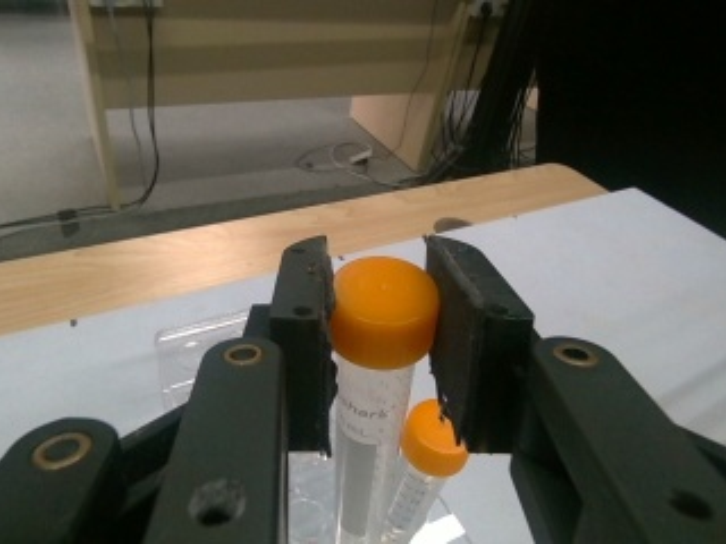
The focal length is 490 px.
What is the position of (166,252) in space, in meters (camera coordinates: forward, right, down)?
(0.398, -0.163, -0.016)

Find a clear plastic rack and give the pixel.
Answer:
(187, 345)

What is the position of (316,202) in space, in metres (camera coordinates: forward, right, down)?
(1.691, -0.163, -0.238)

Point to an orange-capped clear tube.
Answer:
(380, 363)

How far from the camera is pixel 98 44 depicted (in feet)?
3.895

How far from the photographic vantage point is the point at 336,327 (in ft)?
0.313

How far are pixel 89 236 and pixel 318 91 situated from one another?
32.57 inches

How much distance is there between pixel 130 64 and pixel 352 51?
25.76 inches

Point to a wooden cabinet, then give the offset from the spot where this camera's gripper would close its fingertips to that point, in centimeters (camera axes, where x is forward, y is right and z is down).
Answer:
(300, 44), offset (132.2, -18.6, -67.2)

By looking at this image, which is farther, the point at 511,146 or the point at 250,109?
the point at 250,109

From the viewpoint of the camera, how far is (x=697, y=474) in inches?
2.08

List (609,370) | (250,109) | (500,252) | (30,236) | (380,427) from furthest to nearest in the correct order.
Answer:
(250,109) → (30,236) → (500,252) → (380,427) → (609,370)

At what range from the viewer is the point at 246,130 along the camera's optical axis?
205.8cm

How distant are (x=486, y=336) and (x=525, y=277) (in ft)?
1.186

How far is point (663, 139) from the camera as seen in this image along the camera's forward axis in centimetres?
113.9

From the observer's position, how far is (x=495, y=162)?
5.210 ft

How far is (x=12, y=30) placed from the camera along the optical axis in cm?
264.0

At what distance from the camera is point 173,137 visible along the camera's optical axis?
1.913 meters

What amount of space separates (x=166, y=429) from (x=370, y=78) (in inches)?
65.88

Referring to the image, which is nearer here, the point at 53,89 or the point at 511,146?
the point at 511,146
